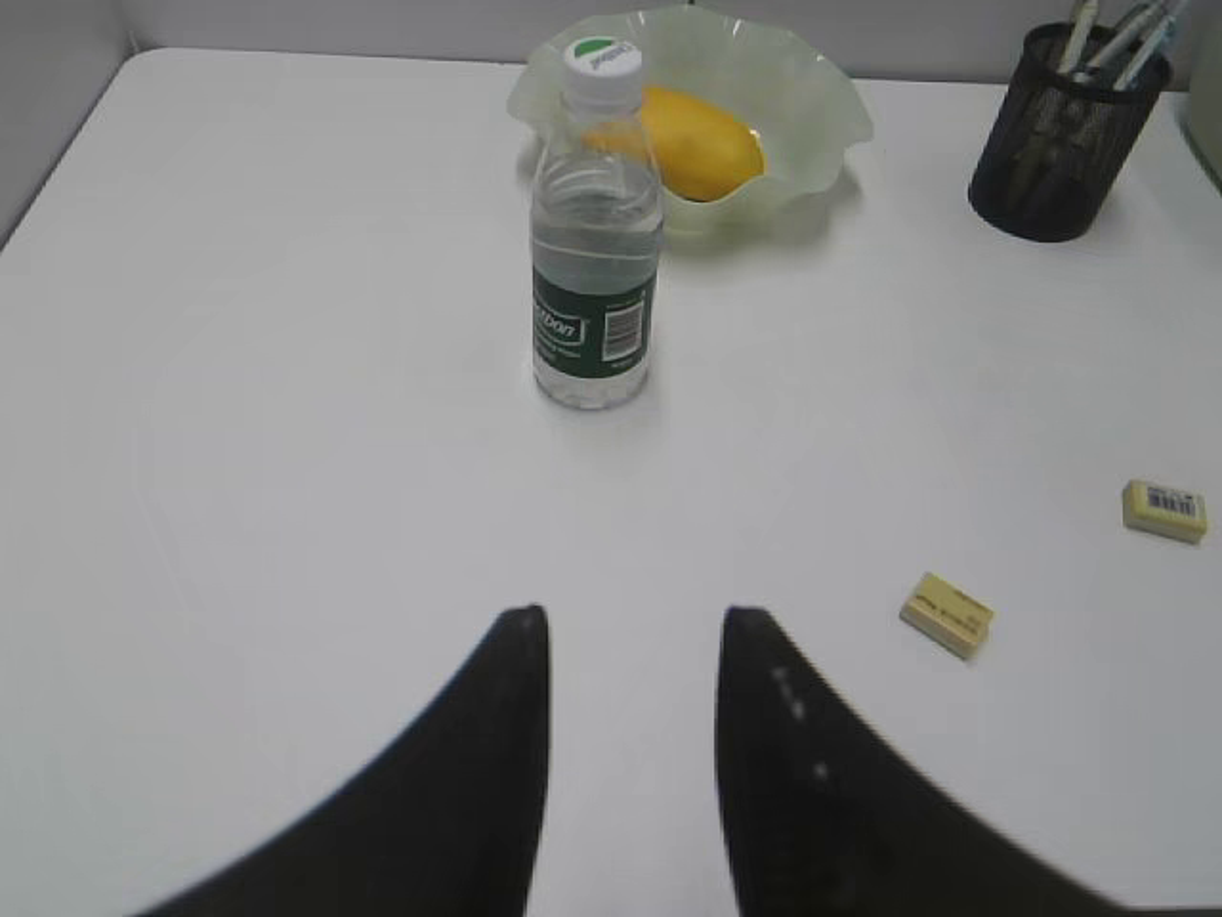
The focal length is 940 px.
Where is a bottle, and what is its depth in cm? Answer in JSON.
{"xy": [596, 247], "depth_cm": 39.5}
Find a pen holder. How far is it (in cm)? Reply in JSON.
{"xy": [1058, 138], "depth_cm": 54.3}
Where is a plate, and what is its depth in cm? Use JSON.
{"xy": [825, 115], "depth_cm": 60.7}
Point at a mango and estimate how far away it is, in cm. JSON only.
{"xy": [697, 138], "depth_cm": 55.4}
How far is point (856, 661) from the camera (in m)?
0.39
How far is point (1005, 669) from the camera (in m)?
0.39
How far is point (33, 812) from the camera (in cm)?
32.9
